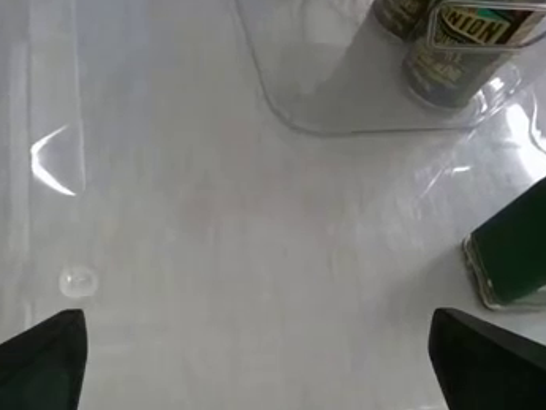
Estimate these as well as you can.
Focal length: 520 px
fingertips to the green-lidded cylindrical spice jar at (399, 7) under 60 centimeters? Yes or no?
yes
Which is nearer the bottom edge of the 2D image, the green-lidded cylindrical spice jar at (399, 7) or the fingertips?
the fingertips
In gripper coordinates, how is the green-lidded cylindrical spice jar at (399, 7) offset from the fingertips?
right: 10.2 centimeters, up: 8.7 centimeters and forward: 26.0 centimeters
